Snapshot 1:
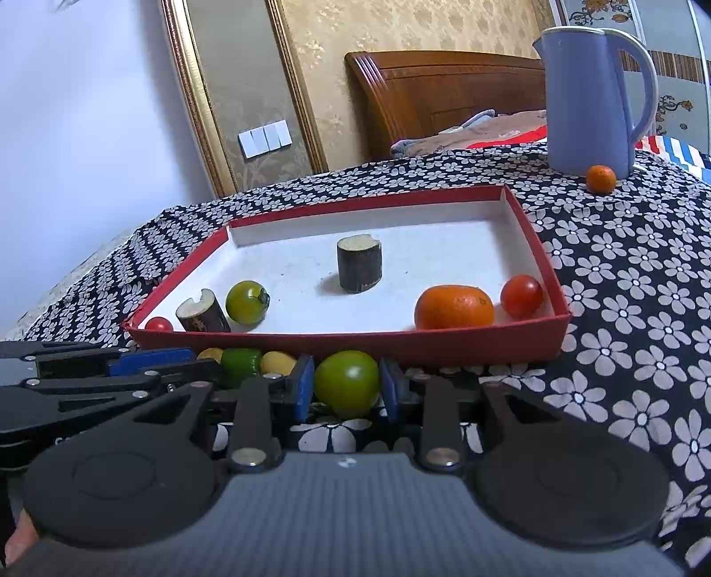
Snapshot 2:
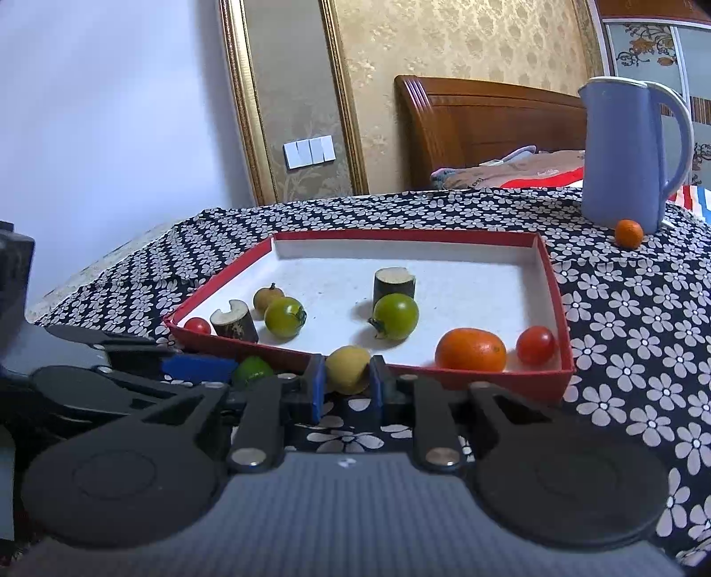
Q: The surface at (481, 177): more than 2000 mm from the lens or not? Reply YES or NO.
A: NO.
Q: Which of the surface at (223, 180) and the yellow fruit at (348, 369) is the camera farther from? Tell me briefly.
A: The surface at (223, 180), by depth.
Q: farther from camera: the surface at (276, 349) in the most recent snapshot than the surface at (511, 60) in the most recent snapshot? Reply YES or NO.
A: NO.
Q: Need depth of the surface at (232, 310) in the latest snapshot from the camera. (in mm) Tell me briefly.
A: About 269 mm.
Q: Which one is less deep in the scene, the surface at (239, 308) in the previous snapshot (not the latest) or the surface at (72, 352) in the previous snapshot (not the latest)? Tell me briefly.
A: The surface at (72, 352) in the previous snapshot (not the latest).
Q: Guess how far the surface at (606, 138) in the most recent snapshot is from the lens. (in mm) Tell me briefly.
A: Depth: 349 mm.
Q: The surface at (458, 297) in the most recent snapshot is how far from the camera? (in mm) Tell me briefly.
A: 287 mm from the camera.
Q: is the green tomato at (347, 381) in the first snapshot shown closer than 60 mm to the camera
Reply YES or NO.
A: NO.
